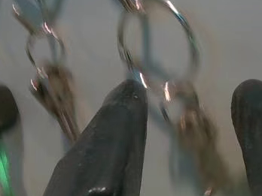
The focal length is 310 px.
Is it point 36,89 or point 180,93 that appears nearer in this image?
point 180,93

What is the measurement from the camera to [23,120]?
0.659ft

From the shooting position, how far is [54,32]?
0.163 m

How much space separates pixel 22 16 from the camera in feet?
0.572

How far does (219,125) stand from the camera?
0.123 m

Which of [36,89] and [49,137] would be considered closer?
[36,89]

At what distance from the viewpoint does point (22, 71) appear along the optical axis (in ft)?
0.617

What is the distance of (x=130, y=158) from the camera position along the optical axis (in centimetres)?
6.7

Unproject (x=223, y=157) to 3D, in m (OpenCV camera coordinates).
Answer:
(0.039, 0.025, 0.126)

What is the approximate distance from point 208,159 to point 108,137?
0.243 ft

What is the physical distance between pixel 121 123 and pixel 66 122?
0.099 m

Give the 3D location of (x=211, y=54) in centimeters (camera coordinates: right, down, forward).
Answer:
(3.2, -1.7, 11.7)

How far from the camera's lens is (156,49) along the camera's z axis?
13.1 centimetres

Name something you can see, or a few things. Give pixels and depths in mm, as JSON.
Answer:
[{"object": "keys", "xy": [188, 116], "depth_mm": 130}]

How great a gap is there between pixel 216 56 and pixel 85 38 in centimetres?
6.8

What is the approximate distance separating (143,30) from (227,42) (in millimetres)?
38

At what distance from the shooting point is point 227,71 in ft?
0.377

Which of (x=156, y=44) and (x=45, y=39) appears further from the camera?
(x=45, y=39)
